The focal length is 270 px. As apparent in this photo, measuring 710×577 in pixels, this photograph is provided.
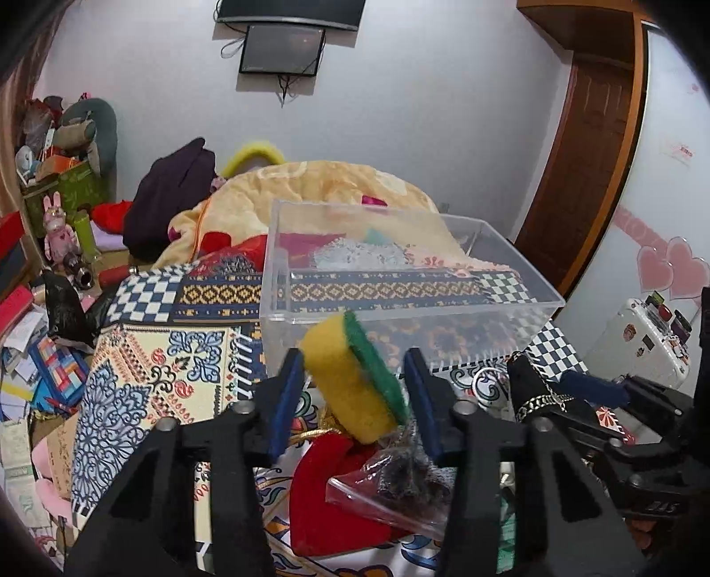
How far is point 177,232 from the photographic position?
1.728 ft

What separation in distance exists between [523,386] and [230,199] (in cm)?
74.5

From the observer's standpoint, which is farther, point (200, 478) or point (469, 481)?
point (200, 478)

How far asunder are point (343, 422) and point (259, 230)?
1.846 ft

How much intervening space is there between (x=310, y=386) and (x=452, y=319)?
0.110 metres

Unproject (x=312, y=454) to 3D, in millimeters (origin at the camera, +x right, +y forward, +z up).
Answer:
(-22, 117, -84)

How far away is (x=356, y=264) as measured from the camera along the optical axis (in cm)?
31.4

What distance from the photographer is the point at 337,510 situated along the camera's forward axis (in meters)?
0.097

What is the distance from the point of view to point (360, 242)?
299mm

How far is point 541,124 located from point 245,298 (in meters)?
2.489

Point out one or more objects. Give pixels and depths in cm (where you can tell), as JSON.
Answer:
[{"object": "red cloth", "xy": [328, 501], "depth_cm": 9.8}, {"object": "yellow blanket", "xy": [310, 191], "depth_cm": 72.8}, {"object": "clear plastic box", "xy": [399, 284]}, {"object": "patterned bedspread", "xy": [155, 368], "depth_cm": 16.6}]

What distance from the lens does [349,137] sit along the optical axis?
1.399 m

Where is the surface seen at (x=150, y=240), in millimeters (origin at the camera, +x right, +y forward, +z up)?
(-558, 582, 125)

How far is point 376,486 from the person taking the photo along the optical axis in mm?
106

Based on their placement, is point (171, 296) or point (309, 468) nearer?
point (309, 468)

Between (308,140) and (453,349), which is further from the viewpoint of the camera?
(308,140)

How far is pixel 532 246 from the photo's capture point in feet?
6.519

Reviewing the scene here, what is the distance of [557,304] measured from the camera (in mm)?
199
